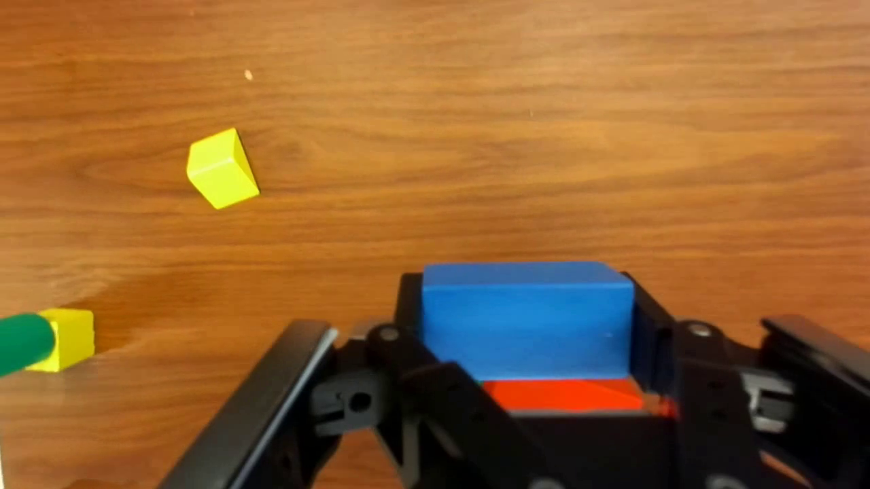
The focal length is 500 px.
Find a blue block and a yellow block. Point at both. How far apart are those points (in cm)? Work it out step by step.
Blue block: pixel (524, 320), depth ≈ 14.5 cm
Yellow block: pixel (219, 168), depth ≈ 28.6 cm
Difference across the image ≈ 16.4 cm
Depth difference = 28.6 − 14.5 = 14.1 cm
Straight-line distance = √(difference across the image² + depth difference²) = √(16.4² + 14.1²) = 21.6 cm
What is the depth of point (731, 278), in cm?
29.2
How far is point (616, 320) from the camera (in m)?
0.145
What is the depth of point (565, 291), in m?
0.143
